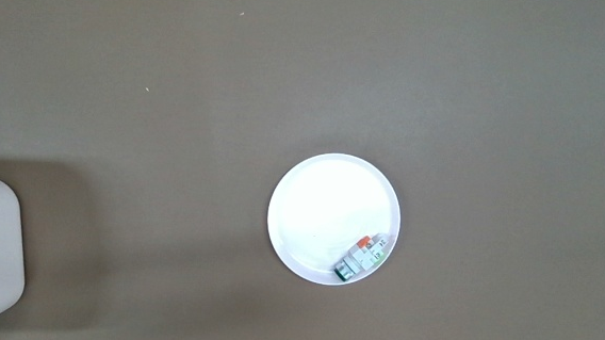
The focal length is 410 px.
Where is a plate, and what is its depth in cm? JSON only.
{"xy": [334, 200], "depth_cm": 58.4}
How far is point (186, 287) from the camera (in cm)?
61.0
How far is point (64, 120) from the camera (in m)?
0.585
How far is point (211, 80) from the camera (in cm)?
57.3
